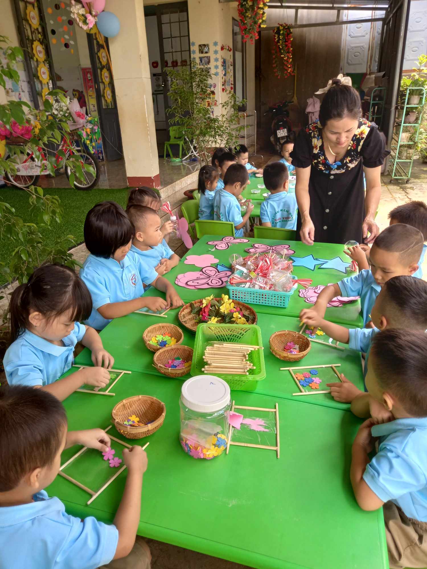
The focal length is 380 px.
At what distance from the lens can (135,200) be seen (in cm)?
251

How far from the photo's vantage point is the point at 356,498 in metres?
0.89

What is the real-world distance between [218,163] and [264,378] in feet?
12.6

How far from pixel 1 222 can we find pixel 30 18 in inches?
254

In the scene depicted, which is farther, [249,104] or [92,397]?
[249,104]

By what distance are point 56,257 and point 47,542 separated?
1.35 meters

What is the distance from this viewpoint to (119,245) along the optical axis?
1.81 meters

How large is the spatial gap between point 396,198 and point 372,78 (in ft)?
15.0

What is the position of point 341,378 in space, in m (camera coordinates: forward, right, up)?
(1.26, 0.43, -0.31)

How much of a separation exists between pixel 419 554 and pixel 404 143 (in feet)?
25.6

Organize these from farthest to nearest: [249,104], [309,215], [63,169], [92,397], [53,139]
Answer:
[249,104]
[63,169]
[309,215]
[53,139]
[92,397]

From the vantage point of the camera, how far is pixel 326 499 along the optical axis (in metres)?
0.89

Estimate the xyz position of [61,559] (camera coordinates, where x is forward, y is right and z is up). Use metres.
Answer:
(0.77, -0.31, -0.56)

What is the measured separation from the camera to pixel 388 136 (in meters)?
7.21

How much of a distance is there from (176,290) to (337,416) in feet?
3.36

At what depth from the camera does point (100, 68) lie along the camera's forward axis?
7.40 meters

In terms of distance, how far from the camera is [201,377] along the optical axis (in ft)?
3.40

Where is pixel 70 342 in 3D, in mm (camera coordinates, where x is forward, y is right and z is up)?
(1475, -559, -228)

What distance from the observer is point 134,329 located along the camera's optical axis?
1.58m

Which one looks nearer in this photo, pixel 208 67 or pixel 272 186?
pixel 272 186

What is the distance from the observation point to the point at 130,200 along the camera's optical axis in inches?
98.9

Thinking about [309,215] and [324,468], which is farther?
[309,215]

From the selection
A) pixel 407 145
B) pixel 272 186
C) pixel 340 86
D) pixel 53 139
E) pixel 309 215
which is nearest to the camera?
pixel 53 139
